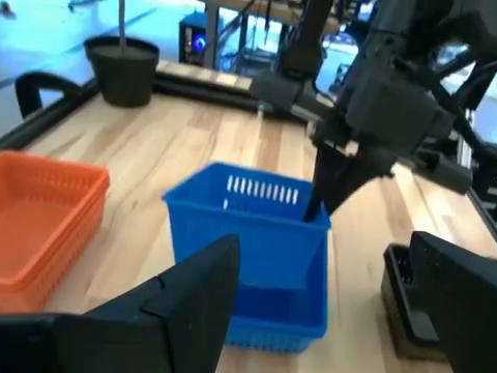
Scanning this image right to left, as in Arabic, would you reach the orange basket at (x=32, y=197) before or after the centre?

After

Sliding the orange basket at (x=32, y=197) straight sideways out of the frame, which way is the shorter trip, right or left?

Left

